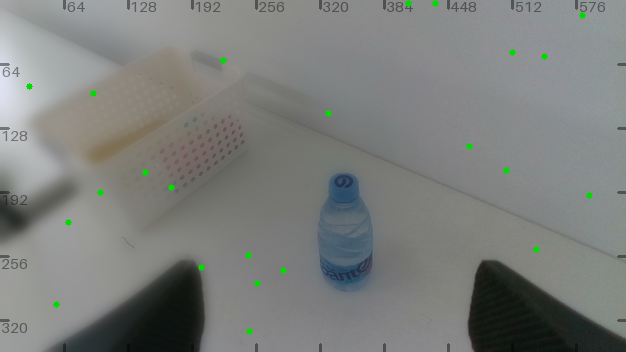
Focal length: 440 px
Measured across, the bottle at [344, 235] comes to 5.9 cm.
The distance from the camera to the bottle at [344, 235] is 46.7 cm.
